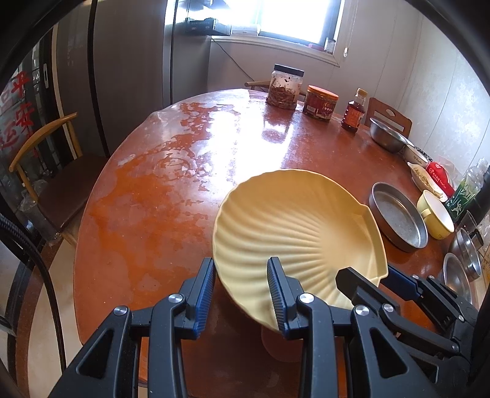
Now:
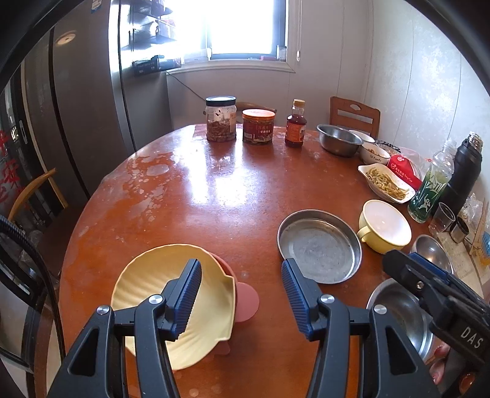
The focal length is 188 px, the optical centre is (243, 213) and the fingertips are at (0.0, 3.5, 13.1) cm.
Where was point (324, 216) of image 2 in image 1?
[395, 193]
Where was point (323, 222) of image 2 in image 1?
[394, 198]
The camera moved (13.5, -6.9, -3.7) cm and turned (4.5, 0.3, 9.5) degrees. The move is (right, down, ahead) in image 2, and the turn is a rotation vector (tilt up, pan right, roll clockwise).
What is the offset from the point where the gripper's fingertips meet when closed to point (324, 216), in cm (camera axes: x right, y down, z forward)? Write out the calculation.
Same point in image 1: (395, 193)
Lens distortion: too large to triangulate
Estimated depth ≈ 30.8 cm
Right of the camera ≈ 14.2 cm
Down from the camera ≈ 0.5 cm
Offset = (right, down, depth) - fingertips = (14.2, 0.5, 30.8) - (0.0, 3.5, 13.1) = (14.2, -3.0, 17.7) cm
If I closed now, would that point be between the fingertips? no
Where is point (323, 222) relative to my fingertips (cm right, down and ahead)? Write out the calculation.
Same point in image 1: (394, 198)
Lens distortion: too large to triangulate
Estimated depth ≈ 31.1 cm
Right of the camera ≈ 14.1 cm
Down from the camera ≈ 1.5 cm
Offset = (right, down, depth) - fingertips = (14.1, 1.5, 31.1) - (0.0, 3.5, 13.1) = (14.1, -2.0, 18.0) cm
If I closed now, would that point be between the fingertips? no
